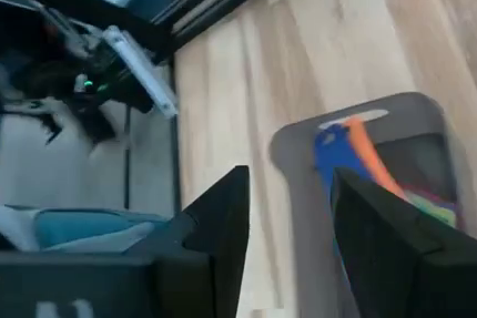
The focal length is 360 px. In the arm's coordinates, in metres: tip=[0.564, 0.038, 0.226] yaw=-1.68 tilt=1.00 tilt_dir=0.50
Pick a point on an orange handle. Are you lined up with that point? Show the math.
Orange handle: at (369, 161)
Going straight down, the gripper lands at: (472, 237)
Gap right in the picture ≈ -0.041 m
Gap up in the picture ≈ 0.050 m
Picture right, in the arm's axes = (cos(yaw), sin(yaw)) = (cos(-1.68), sin(-1.68)) = (-0.109, -0.994)
Picture up, in the arm's axes = (-sin(yaw), cos(yaw)) = (0.994, -0.109)
Move = gap right × picture right + gap up × picture up = -0.041 × (-0.109, -0.994) + 0.050 × (0.994, -0.109) = (0.054, 0.035) m
New position = tip + move = (0.564, 0.038) + (0.054, 0.035) = (0.618, 0.073) m
Distance to move = √(0.054² + 0.035²) = 0.064 m
Lined up (within 0.02 m)? 0.064 ≥ 0.02, so no
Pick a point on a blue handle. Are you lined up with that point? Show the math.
Blue handle: at (328, 157)
Going straight down, the gripper lands at: (472, 237)
Gap right in the picture ≈ -0.076 m
Gap up in the picture ≈ 0.061 m
Picture right, in the arm's axes = (cos(yaw), sin(yaw)) = (cos(-1.68), sin(-1.68)) = (-0.109, -0.994)
Picture up, in the arm's axes = (-sin(yaw), cos(yaw)) = (0.994, -0.109)
Move = gap right × picture right + gap up × picture up = -0.076 × (-0.109, -0.994) + 0.061 × (0.994, -0.109) = (0.069, 0.069) m
New position = tip + move = (0.564, 0.038) + (0.069, 0.069) = (0.633, 0.107) m
Distance to move = √(0.069² + 0.069²) = 0.098 m
Lined up (within 0.02 m)? 0.098 ≥ 0.02, so no
